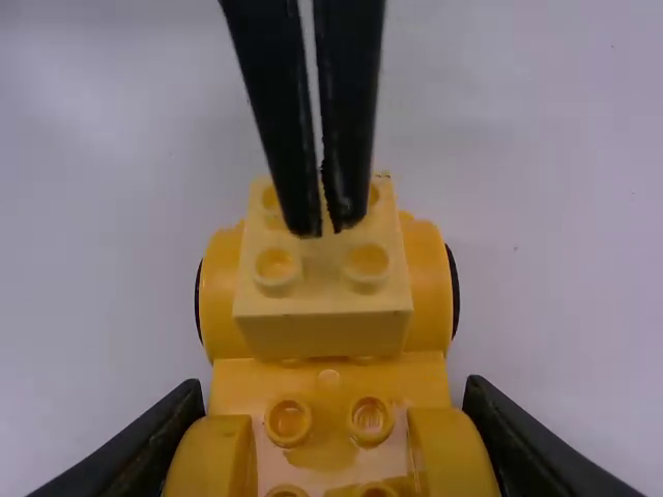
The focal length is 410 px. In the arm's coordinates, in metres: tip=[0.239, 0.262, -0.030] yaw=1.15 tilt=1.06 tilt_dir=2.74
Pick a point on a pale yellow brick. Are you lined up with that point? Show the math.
Pale yellow brick: pixel (323, 333)
Spot straight below the gripper: (335, 402)
Offset right in the picture ≈ -0.001 m
Offset up in the picture ≈ 0.006 m
Picture right, in the arm's axes = (cos(yaw), sin(yaw)) = (cos(1.15), sin(1.15)) = (0.408, 0.913)
Picture up, in the arm's axes = (-sin(yaw), cos(yaw)) = (-0.913, 0.408)
Move = offset right * picture right + offset up * picture up = -0.001 * (0.408, 0.913) + 0.006 * (-0.913, 0.408) = (-0.006, 0.002) m
Goal = tip + move = (0.239, 0.262) + (-0.006, 0.002) = (0.233, 0.264) m
Distance to move = sqrt((-0.006)^2 + 0.002^2) = 0.006 m
Lined up (within 0.02 m)? 0.006 < 0.02, so yes
